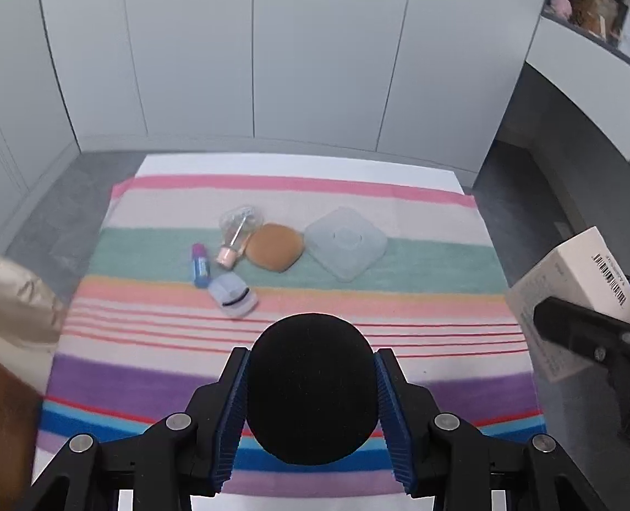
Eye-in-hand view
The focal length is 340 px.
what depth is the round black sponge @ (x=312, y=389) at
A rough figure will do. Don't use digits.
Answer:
eleven centimetres
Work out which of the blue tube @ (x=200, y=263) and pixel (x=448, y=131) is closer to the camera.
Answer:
the blue tube @ (x=200, y=263)
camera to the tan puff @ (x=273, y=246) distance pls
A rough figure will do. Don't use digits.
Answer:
thirty-nine centimetres
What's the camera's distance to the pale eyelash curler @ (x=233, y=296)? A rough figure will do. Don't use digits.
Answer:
thirty-four centimetres
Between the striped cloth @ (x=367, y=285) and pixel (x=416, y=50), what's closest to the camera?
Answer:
the striped cloth @ (x=367, y=285)
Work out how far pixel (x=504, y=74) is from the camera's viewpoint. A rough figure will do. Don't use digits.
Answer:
eighty-nine centimetres
